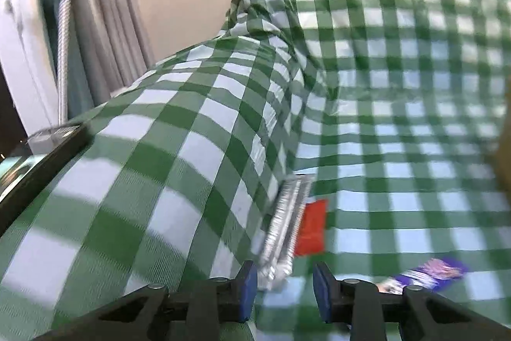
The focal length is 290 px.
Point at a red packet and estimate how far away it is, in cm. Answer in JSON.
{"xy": [310, 242], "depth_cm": 29.0}
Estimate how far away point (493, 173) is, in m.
0.32
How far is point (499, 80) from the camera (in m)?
0.42
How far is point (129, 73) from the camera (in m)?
0.68
